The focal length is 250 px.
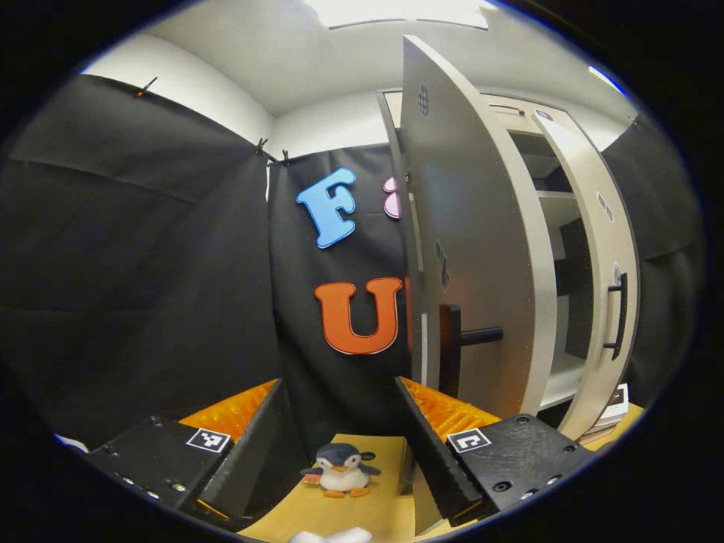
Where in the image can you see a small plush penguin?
(340, 470)

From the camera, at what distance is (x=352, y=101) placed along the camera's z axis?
4.804ft

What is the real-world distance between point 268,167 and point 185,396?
113.1cm

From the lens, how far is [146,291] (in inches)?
17.12

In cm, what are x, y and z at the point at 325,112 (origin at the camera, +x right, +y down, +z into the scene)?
(-25.2, -141.9, 149.5)

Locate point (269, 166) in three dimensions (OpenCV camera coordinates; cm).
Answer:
(-43.7, -58.5, 100.8)

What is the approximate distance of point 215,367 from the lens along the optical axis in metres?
0.591

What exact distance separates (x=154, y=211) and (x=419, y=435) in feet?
2.474

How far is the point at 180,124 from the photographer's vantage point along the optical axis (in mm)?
468

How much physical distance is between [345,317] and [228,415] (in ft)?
2.758

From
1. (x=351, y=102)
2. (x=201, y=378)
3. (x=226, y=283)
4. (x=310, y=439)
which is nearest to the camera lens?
(x=201, y=378)

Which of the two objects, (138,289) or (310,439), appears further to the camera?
(310,439)

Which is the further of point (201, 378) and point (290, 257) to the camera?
point (290, 257)

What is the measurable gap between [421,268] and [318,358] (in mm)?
732

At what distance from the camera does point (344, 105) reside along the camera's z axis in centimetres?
147.3

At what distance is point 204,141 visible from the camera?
589mm

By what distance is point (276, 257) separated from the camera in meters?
0.948

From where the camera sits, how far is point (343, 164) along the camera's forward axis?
996 mm
